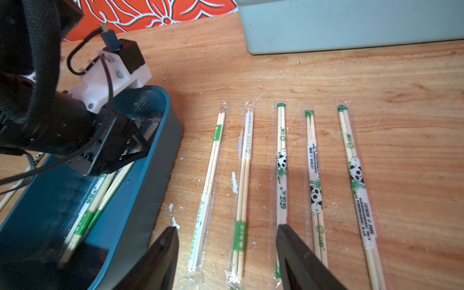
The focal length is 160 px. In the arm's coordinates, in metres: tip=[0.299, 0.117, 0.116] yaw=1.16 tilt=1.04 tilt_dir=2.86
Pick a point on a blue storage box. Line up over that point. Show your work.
Blue storage box: at (41, 219)
Going straight down, the gripper lands at: (248, 241)
Offset right in the picture ≈ -0.265 m
Offset up in the picture ≈ 0.023 m
Picture right, in the arm's axes = (cos(yaw), sin(yaw)) = (cos(1.16), sin(1.16)) = (0.399, 0.917)
Picture up, in the arm's axes = (-sin(yaw), cos(yaw)) = (-0.917, 0.399)
Move = offset right × picture right + offset up × picture up = -0.265 × (0.399, 0.917) + 0.023 × (-0.917, 0.399) = (-0.127, -0.234) m
Goal = tip + move = (0.299, 0.117) + (-0.127, -0.234) = (0.172, -0.117) m
Length of the move = √((-0.127)² + (-0.234)²) = 0.266 m
Lined up already (within 0.02 m)? 0.266 ≥ 0.02, so no
